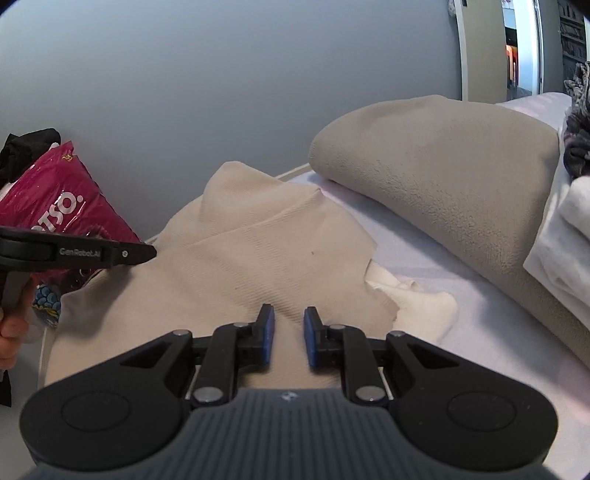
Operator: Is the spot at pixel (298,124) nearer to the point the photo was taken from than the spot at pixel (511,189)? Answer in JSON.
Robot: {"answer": false}
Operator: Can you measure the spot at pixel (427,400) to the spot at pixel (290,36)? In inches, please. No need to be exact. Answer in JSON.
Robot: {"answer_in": 47}
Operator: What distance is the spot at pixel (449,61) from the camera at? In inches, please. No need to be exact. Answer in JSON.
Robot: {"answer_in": 45}
